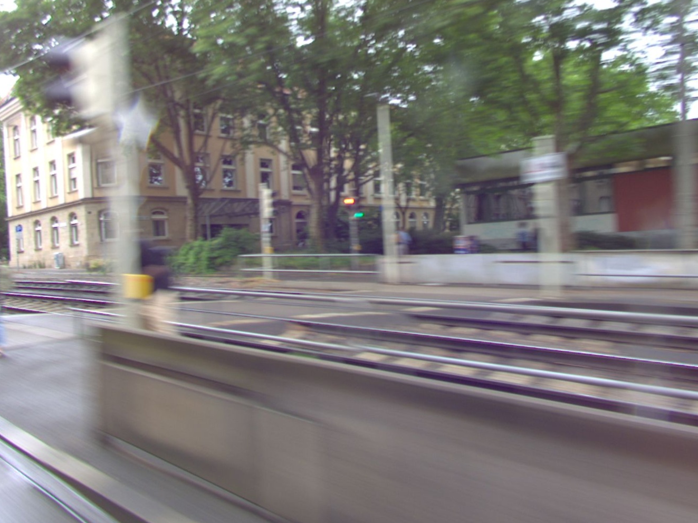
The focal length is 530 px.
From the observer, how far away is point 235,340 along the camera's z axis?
30.5 feet

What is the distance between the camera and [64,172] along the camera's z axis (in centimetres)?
3805

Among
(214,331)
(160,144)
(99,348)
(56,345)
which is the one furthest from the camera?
(160,144)

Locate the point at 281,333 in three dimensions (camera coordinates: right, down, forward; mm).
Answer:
(-1221, 1280, 9580)

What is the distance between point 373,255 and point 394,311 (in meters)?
17.1

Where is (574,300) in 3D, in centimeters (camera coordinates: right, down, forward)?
(506, 85, 1208)

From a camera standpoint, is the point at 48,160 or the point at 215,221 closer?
the point at 215,221

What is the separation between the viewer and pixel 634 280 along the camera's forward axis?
37.3ft

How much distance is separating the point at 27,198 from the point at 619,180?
142 feet

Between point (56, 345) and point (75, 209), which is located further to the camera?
point (75, 209)

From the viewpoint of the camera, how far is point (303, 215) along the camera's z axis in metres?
48.1

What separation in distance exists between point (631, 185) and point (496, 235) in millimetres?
6629

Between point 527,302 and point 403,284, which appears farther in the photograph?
point 403,284

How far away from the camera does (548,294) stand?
12.5 meters

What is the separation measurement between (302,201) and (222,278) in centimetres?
2340

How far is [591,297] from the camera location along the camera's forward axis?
12.0m

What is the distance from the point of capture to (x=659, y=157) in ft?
72.4

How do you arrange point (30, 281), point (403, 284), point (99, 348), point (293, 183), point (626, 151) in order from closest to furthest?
1. point (99, 348)
2. point (403, 284)
3. point (626, 151)
4. point (30, 281)
5. point (293, 183)

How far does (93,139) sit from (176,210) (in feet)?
32.2

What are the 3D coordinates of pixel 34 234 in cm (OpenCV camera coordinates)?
(-2587, -213, 4239)

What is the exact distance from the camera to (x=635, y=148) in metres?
21.1

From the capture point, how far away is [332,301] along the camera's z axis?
46.6ft

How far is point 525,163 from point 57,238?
34.1 meters
